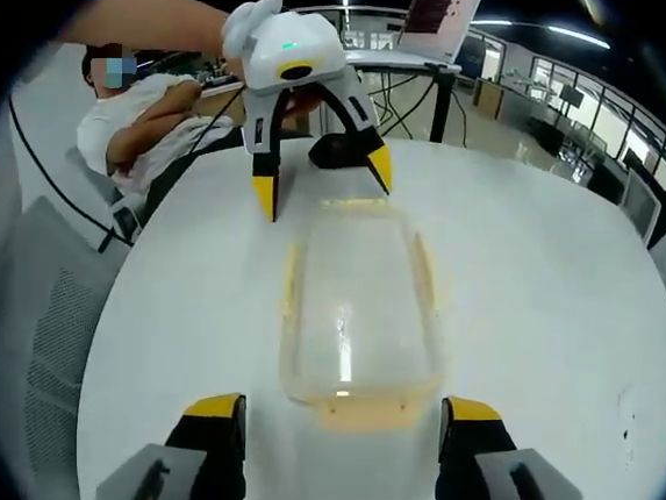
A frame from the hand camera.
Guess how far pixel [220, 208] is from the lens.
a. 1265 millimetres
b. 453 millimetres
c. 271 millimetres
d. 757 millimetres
c

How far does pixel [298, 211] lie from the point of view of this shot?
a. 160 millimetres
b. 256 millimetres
b

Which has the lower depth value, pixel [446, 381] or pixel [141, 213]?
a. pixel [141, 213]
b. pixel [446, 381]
b

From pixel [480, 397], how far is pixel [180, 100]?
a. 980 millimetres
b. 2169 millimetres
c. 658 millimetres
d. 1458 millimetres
a

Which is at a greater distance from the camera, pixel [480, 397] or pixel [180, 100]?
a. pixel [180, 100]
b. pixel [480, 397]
a

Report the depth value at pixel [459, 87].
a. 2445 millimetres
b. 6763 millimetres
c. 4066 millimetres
c

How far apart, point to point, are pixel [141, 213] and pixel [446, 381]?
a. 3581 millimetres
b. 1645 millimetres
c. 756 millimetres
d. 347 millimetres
c

